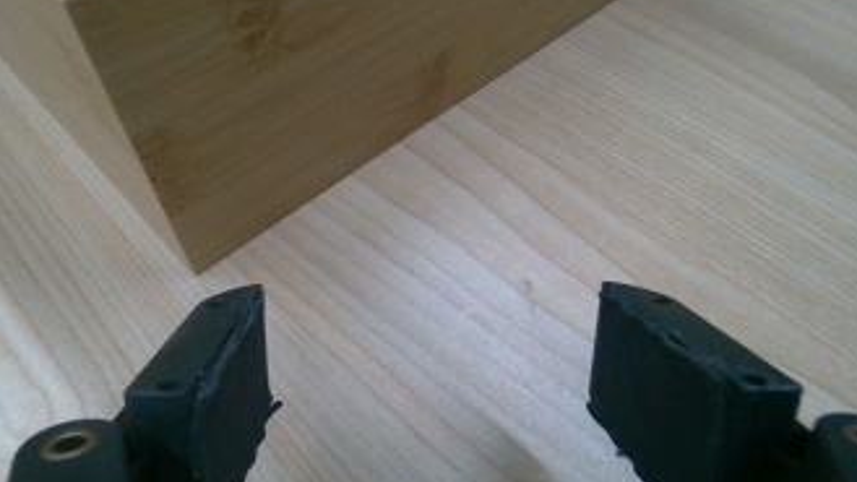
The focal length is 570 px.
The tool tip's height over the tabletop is 2.1 cm.
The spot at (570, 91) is 0.0 cm above the tabletop.
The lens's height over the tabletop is 12.1 cm.
